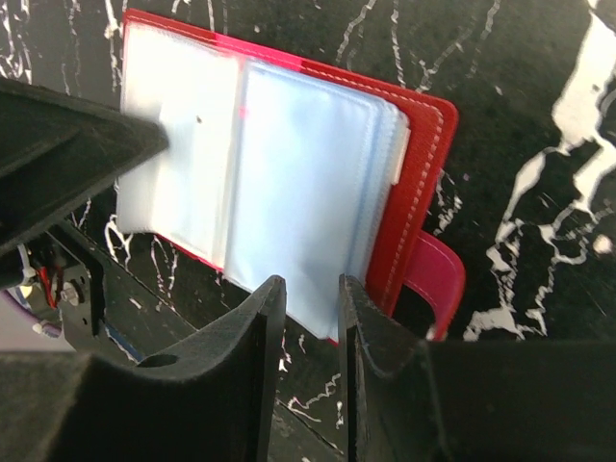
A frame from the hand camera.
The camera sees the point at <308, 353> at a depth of 191 mm.
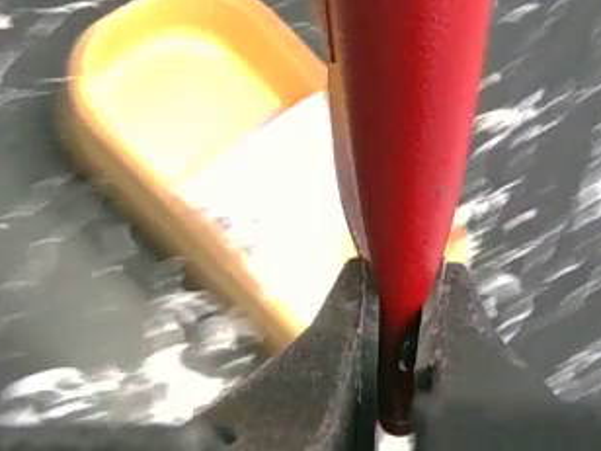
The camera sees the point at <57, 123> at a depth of 401 mm.
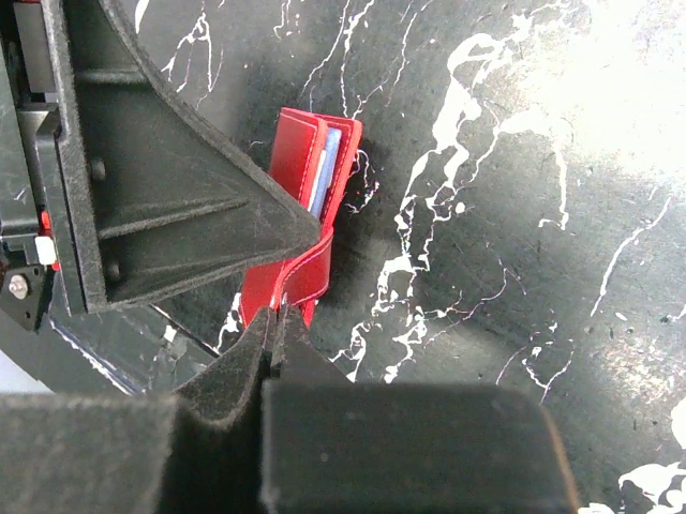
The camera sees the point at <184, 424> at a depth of 39 mm.
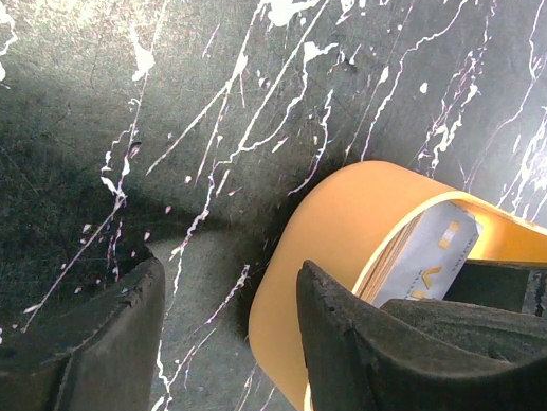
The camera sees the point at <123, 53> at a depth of 114 mm.
